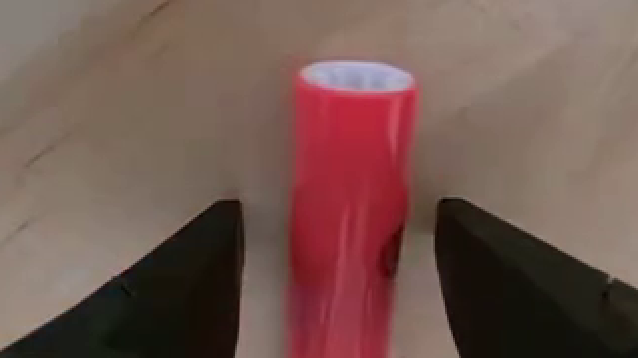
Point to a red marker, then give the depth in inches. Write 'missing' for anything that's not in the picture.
(x=352, y=235), 4 inches
